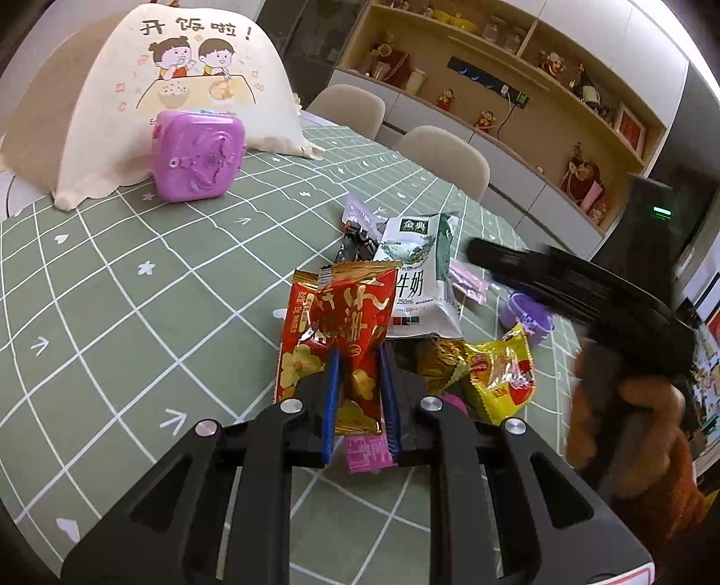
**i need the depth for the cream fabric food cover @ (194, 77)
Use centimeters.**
21.8 centimeters

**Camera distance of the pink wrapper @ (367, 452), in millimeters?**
111 millimeters

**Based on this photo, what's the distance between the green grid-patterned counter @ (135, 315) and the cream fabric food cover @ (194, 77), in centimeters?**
29.5 centimeters

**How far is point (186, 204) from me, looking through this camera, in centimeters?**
21.3 centimeters

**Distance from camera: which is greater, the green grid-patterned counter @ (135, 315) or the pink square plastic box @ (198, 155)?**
the pink square plastic box

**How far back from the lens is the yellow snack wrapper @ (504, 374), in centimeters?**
18.9 centimeters

